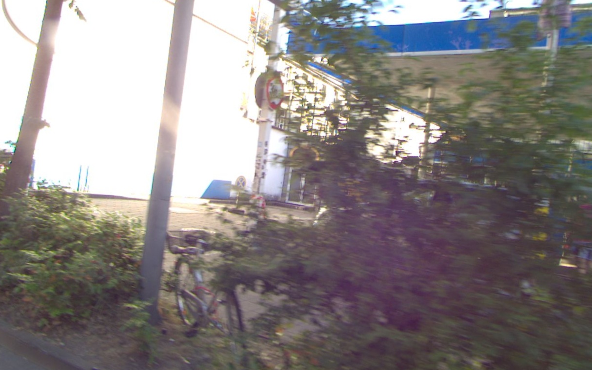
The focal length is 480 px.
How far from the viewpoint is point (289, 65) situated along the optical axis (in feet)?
9.87

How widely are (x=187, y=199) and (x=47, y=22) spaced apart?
53.5 ft

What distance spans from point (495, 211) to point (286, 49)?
65.8 inches

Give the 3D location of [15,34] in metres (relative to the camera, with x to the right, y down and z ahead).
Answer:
(-8.61, -4.43, 14.63)

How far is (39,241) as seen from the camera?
532 centimetres

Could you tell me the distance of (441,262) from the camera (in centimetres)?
279

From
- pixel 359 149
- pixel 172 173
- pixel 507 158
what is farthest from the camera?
pixel 172 173

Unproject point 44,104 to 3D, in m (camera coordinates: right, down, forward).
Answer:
(-2.82, -0.87, 5.35)

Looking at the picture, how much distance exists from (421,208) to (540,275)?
1237 mm

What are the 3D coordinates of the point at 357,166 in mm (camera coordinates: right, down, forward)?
(366, -103, 2882)

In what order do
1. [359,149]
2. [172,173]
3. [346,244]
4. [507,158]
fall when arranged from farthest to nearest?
[172,173]
[359,149]
[346,244]
[507,158]

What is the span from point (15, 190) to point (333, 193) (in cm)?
410

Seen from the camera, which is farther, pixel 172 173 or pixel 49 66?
pixel 49 66

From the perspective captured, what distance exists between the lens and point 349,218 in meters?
3.18

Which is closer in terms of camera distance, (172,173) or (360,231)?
(360,231)

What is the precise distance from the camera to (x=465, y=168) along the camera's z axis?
104 inches

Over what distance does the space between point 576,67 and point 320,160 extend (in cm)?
159

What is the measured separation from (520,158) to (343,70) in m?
1.26

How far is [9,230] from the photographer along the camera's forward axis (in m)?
4.99

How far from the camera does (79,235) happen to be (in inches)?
166

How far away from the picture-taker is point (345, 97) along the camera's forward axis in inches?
117

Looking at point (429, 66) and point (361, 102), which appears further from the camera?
point (361, 102)

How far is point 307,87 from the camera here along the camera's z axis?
3132mm
